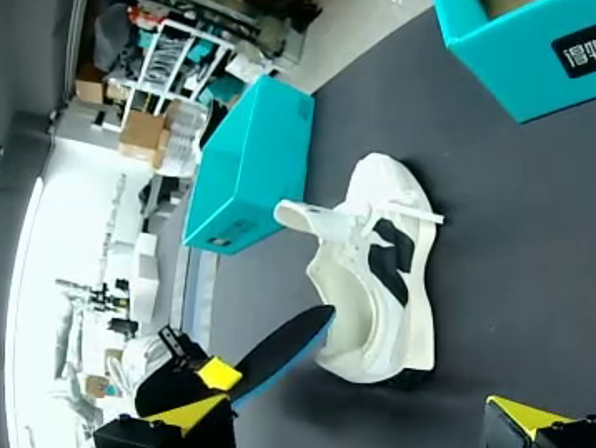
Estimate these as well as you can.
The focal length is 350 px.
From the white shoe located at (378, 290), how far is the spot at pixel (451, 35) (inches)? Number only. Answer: 10.0
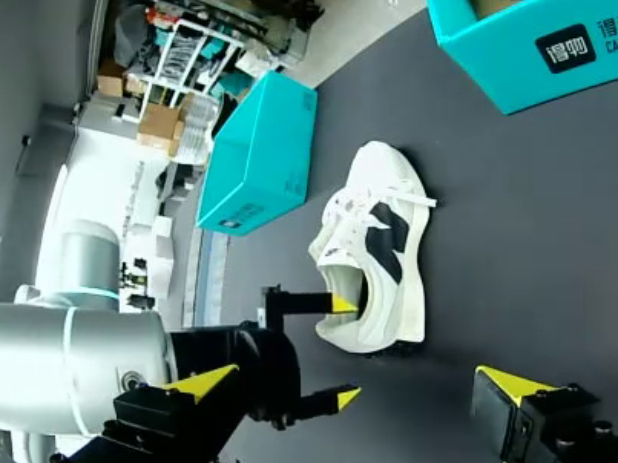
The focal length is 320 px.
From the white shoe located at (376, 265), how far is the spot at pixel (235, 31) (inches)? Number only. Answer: 135.6
